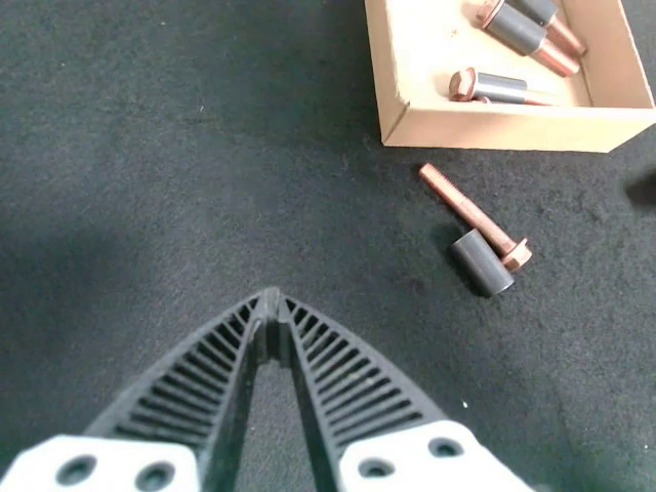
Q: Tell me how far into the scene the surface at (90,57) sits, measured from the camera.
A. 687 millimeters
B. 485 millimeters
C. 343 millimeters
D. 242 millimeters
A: D. 242 millimeters
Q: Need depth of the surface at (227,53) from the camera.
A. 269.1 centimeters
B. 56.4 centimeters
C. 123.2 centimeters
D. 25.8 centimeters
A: D. 25.8 centimeters
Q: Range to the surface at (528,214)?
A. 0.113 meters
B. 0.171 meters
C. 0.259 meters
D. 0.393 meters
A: C. 0.259 meters
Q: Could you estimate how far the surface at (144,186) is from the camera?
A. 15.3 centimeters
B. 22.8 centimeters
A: B. 22.8 centimeters
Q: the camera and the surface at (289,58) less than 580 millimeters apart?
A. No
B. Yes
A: B. Yes
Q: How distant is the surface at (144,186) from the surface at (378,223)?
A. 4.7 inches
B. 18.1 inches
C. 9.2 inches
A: A. 4.7 inches
